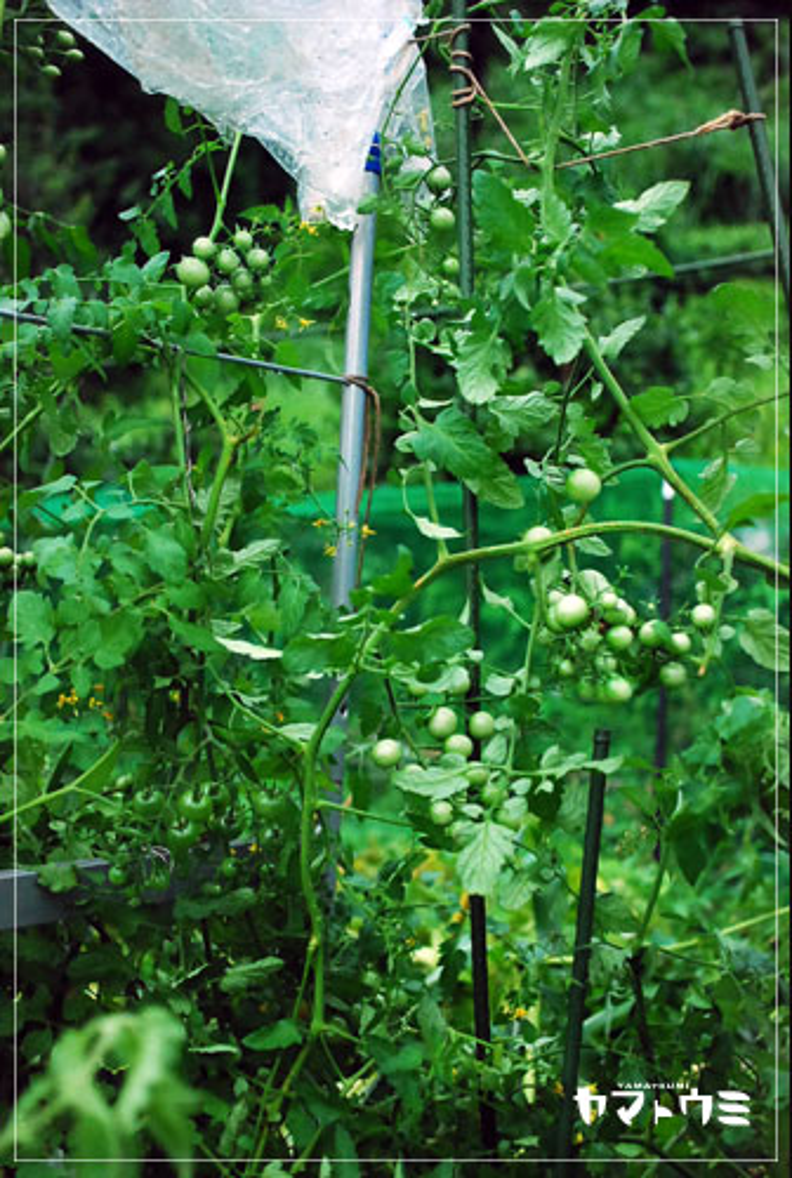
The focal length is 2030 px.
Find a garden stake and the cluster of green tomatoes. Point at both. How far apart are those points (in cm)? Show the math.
Garden stake: at (581, 950), depth ≈ 169.6 cm
Cluster of green tomatoes: at (465, 764), depth ≈ 158.9 cm
Difference in the image plane ≈ 19.3 cm
Depth difference = 169.6 - 158.9 = 10.7 cm
Total distance = sqrt(difference in the image plane^2 + depth difference^2) = sqrt(19.3^2 + 10.7^2) = 22.1 cm
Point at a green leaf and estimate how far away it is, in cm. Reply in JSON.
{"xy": [465, 458], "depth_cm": 166.1}
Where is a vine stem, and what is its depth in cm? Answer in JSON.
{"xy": [649, 439], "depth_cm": 161.4}
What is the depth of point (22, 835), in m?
1.761
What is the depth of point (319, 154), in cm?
191.5
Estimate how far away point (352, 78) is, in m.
1.899
